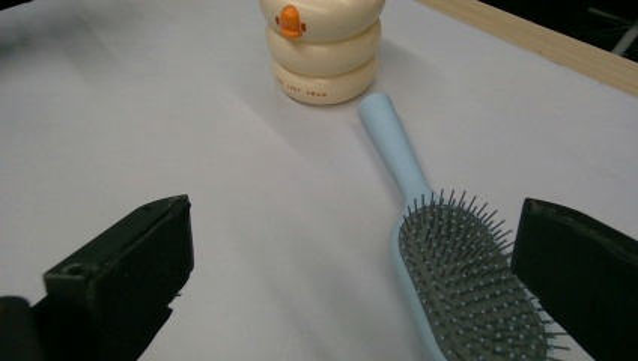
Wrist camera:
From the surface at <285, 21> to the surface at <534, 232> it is 22.3 centimeters.
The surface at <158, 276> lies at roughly 7.1 centimeters from the camera.
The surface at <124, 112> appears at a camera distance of 32.3 centimeters.
